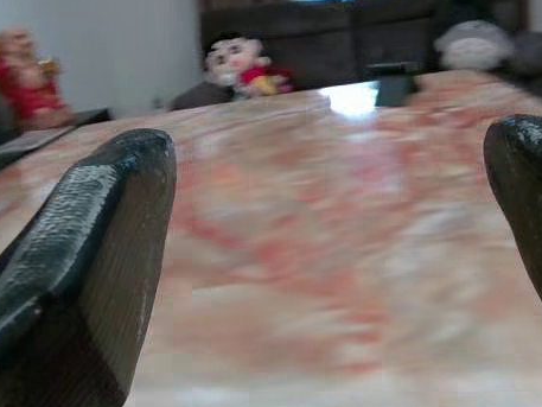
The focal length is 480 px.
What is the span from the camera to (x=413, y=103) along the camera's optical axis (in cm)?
77.0

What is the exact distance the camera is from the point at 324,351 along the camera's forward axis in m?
0.282

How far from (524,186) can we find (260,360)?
22.9 cm

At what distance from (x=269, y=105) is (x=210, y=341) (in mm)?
678

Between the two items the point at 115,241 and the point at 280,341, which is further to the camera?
the point at 280,341

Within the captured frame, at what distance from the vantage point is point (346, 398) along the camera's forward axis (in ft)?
0.817

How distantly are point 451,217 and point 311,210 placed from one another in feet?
0.416

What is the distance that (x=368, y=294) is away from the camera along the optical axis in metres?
0.324

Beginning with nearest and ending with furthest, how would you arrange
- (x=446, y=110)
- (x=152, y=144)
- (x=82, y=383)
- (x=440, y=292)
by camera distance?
(x=82, y=383) < (x=152, y=144) < (x=440, y=292) < (x=446, y=110)

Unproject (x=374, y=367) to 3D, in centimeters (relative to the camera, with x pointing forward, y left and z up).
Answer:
(26.5, -5.6, -8.8)

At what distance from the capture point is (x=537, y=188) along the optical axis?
0.078 m

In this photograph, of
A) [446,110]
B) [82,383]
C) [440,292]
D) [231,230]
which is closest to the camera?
[82,383]

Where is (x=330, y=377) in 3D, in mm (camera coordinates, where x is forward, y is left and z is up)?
(263, -32, -93)

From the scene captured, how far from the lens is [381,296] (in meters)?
0.320

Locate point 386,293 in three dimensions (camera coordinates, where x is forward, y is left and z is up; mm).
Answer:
(321, -76, -59)

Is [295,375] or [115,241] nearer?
[115,241]

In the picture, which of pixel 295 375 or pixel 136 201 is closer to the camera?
pixel 136 201

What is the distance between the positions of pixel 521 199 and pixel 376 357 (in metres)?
0.205

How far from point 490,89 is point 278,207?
0.499 m

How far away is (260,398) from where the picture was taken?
0.850ft

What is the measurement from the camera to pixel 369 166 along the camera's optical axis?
533mm

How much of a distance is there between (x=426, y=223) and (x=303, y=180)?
170mm

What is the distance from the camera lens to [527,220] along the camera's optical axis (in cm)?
8.3
